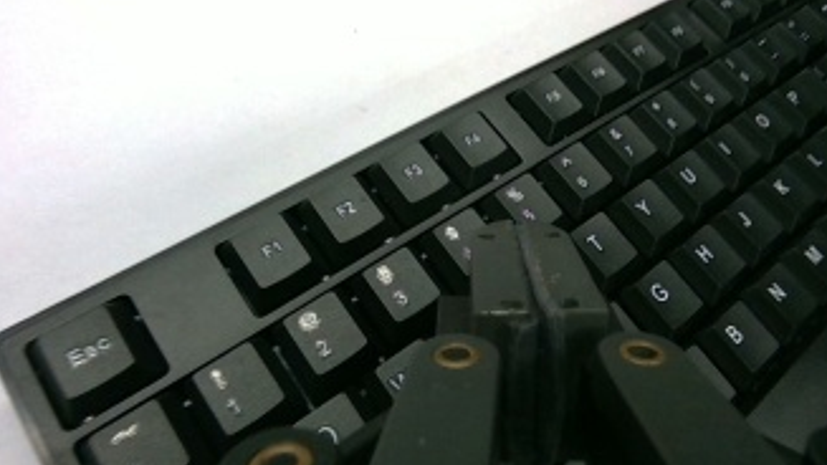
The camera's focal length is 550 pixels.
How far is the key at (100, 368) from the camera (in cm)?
10.5
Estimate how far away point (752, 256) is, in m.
0.14
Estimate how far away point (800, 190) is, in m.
0.16
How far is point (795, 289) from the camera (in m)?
0.14
